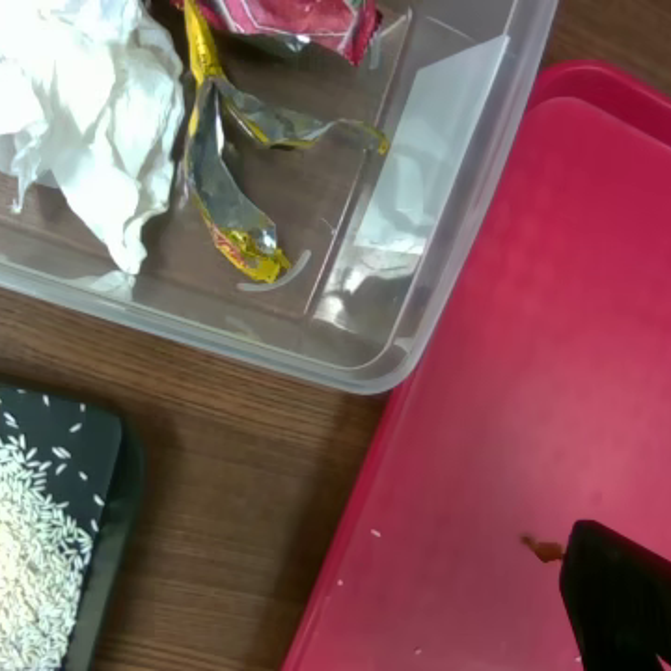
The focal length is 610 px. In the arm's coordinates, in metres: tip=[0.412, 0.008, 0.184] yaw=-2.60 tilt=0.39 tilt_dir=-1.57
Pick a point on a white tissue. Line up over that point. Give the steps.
White tissue: pixel (73, 64)
Going straight down, the gripper lands at: (186, 358)
Offset right in the picture ≈ -0.045 m
Offset up in the picture ≈ 0.118 m
Picture right, in the arm's axes = (cos(yaw), sin(yaw)) = (cos(-2.60), sin(-2.60)) = (-0.857, -0.516)
Picture up, in the arm's axes = (-sin(yaw), cos(yaw)) = (0.516, -0.857)
Move = offset right × picture right + offset up × picture up = -0.045 × (-0.857, -0.516) + 0.118 × (0.516, -0.857) = (0.099, -0.078) m
New position = tip + move = (0.412, 0.008) + (0.099, -0.078) = (0.511, -0.070) m
Distance to move = √(0.099² + (-0.078)²) = 0.126 m
Lined up before moving (within 0.02 m)? 0.126 ≥ 0.02, so no
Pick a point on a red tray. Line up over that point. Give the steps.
Red tray: pixel (636, 392)
Going straight down, the gripper lands at: (186, 358)
Offset right in the picture ≈ 0.250 m
Offset up in the picture ≈ -0.024 m
Picture right, in the arm's axes = (cos(yaw), sin(yaw)) = (cos(-2.60), sin(-2.60)) = (-0.857, -0.516)
Picture up, in the arm's axes = (-sin(yaw), cos(yaw)) = (0.516, -0.857)
Move = offset right × picture right + offset up × picture up = 0.250 × (-0.857, -0.516) + (-0.024) × (0.516, -0.857) = (-0.227, -0.108) m
New position = tip + move = (0.412, 0.008) + (-0.227, -0.108) = (0.185, -0.100) m
Distance to move = √((-0.227)² + (-0.108)²) = 0.251 m
Lined up before moving (within 0.02 m)? 0.251 ≥ 0.02, so no
